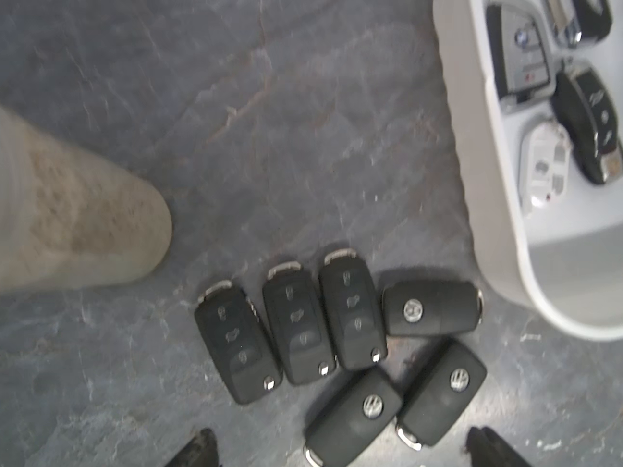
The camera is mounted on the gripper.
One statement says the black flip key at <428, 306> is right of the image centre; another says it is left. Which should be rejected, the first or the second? the second
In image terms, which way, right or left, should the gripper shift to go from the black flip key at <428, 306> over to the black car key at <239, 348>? left
